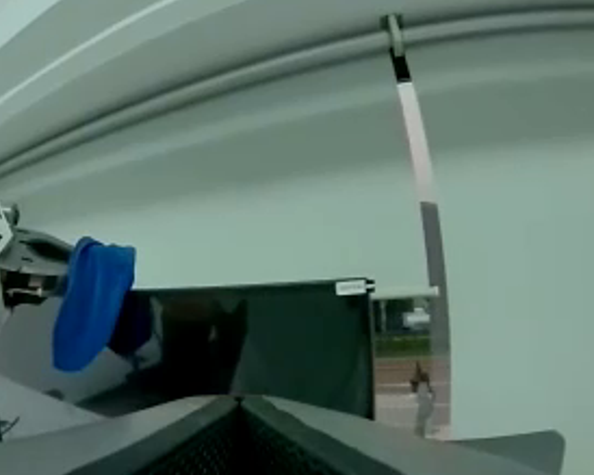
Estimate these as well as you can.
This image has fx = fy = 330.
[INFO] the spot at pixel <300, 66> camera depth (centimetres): 78.4
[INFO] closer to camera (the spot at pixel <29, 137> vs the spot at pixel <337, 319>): spot at pixel <337, 319>
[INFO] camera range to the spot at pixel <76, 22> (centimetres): 74.2
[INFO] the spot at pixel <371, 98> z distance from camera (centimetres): 74.3
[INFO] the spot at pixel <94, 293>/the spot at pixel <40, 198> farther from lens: spot at pixel <40, 198>
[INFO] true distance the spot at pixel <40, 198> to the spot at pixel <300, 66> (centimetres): 105.2
